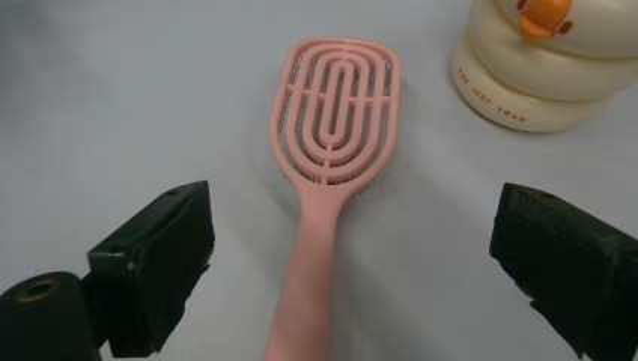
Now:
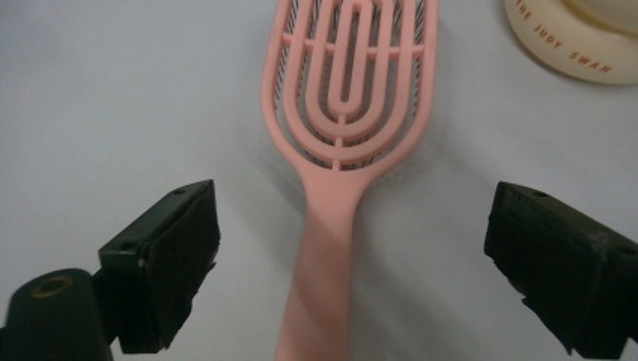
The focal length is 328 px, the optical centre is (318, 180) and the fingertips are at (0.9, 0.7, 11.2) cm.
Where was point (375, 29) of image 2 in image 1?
[355, 85]
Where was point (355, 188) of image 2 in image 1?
[338, 199]
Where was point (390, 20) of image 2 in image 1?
[366, 79]
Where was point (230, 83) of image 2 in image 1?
[242, 122]
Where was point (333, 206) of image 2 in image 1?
[320, 214]
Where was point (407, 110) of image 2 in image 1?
[377, 143]
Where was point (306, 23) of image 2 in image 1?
[304, 78]
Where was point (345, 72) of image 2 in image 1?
[332, 115]
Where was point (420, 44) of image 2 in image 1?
[387, 96]
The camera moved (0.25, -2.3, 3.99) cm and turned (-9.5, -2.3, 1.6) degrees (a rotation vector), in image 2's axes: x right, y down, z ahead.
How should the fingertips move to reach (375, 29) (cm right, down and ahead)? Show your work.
Same point in image 1: (355, 85)
Lens distortion: small
Corrected for the turn = (355, 85) rotated by (9.5, 2.3, -1.6) degrees = (368, 20)
Disparity in y = 20 − 29 = -9 px, too small to triangulate
Estimated depth ≈ 15.1 cm
Right of the camera = (x − centre x) × depth / focal length = (375 − 318) × 15.1 / 328 = 2.6 cm
Down from the camera = (y − centre y) × depth / focal length = (29 − 180) × 15.1 / 328 = -7.0 cm
Offset = (right, down, depth) − fingertips = (2.6, -7.0, 15.1) − (0.9, 0.7, 11.2) = (1.7, -7.7, 3.9) cm
Would closing now pinch that exact spot? no
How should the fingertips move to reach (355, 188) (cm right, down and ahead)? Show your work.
Same point in image 1: (338, 199)
Lens distortion: small
Corrected for the turn = (338, 199) rotated by (9.5, 2.3, -1.6) degrees = (351, 144)
Disparity in y = 144 − 188 = -44 px
Pixels from centre = 144 − 180 = -36 px
Depth = (focal length × move down − pixels from centre × move ahead) / disparity = (328 × (-2.3) − (-36) × 3.99) / (-44) = (-754.4 − (-143.64)) / (-44) = -610.76 / (-44) = 13.9 cm
Right of the camera = (x − centre x) × depth / focal length = (355 − 318) × 13.9 / 328 = 1.6 cm
Down from the camera = (y − centre y) × depth / focal length = (188 − 180) × 13.9 / 328 = 0.3 cm
Offset = (right, down, depth) − fingertips = (1.6, 0.3, 13.9) − (0.9, 0.7, 11.2) = (0.7, -0.4, 2.7) cm
Would closing now pinch that exact spot? no
